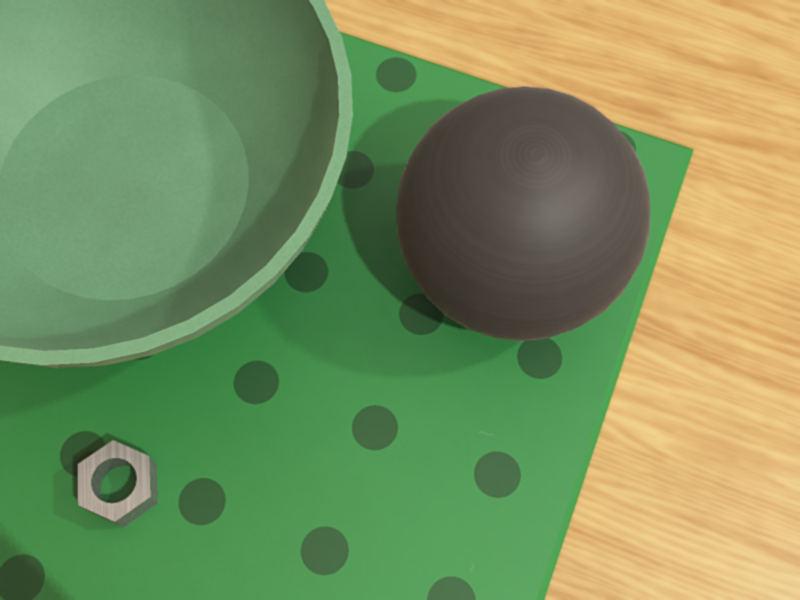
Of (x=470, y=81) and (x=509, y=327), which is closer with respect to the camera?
(x=509, y=327)

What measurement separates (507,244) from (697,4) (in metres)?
0.989

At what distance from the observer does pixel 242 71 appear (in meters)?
0.276

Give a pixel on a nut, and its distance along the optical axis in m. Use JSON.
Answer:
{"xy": [96, 475], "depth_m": 0.245}

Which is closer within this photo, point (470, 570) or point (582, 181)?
point (582, 181)

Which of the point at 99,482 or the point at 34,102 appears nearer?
the point at 99,482

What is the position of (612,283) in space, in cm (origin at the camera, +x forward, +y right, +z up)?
(22.7, 4.5, 0.3)

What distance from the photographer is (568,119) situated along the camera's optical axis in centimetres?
22.3

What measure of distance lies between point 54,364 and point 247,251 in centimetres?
5.9

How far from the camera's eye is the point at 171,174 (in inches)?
10.80

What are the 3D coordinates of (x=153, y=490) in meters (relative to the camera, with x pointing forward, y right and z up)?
(0.245, -0.056, -0.043)

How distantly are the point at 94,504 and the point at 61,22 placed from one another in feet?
0.407

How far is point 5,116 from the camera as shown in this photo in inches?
10.88

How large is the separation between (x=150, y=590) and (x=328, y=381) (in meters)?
0.062

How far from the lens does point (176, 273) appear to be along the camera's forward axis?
0.867 feet

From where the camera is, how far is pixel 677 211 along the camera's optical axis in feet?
3.389

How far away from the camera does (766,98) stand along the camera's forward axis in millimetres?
1077

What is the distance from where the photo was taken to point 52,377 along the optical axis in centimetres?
26.0
